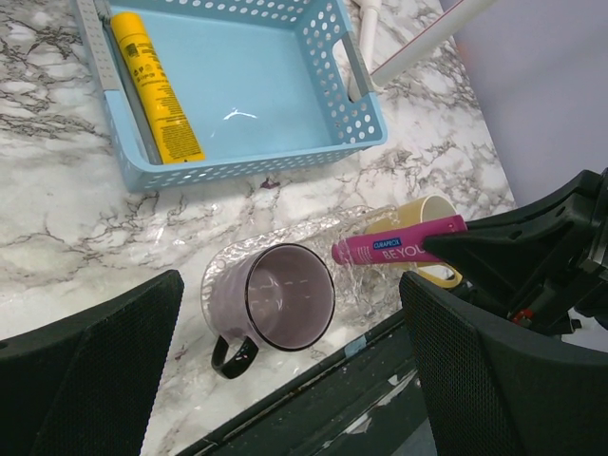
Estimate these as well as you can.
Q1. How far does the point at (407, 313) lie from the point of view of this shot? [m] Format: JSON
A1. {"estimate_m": 0.140}

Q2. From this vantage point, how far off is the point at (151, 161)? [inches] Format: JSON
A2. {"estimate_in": 13.7}

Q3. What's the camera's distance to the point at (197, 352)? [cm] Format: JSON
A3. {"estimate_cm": 34.3}

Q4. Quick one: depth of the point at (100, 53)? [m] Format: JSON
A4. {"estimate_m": 0.269}

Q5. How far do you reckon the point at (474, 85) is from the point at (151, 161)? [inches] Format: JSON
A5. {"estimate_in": 29.1}

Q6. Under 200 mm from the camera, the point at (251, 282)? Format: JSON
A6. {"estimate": false}

